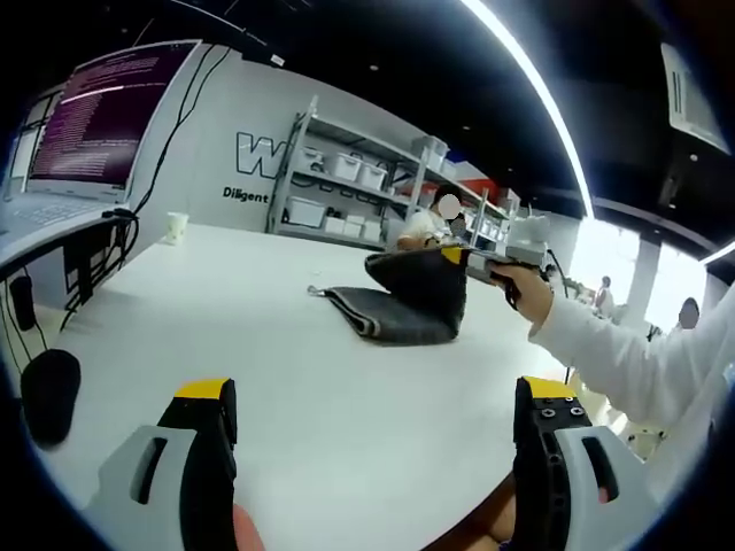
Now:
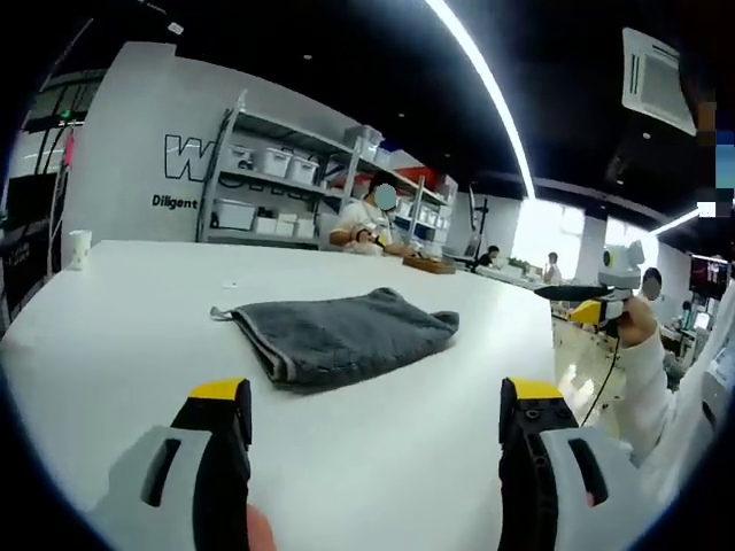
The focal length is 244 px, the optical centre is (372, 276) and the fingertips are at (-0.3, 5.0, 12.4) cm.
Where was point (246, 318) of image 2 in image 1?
[338, 295]
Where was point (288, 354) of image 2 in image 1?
[375, 318]
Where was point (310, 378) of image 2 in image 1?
[391, 335]
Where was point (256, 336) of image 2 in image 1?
[348, 308]
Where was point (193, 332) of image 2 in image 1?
[290, 304]
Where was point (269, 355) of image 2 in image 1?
[360, 318]
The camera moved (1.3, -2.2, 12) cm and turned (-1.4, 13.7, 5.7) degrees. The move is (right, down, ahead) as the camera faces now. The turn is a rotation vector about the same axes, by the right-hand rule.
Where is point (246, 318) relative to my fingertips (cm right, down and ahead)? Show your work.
In image 1: (338, 295)
Lens distortion: too large to triangulate
Estimated depth ≈ 29.2 cm
Right of the camera ≈ -16.8 cm
Down from the camera ≈ 5.6 cm
From the fingertips = (right, down, depth) − fingertips = (-16.8, 5.6, 29.2) − (-0.3, 5.0, 12.4) = (-16.5, 0.6, 16.8) cm
Would the fingertips close on that exact spot? no
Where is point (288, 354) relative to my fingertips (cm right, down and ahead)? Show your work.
In image 1: (375, 318)
Lens distortion: too large to triangulate
Estimated depth ≈ 22.5 cm
Right of the camera ≈ -8.4 cm
Down from the camera ≈ 7.8 cm
From the fingertips = (right, down, depth) − fingertips = (-8.4, 7.8, 22.5) − (-0.3, 5.0, 12.4) = (-8.1, 2.8, 10.1) cm
Would the fingertips close on that exact spot? no
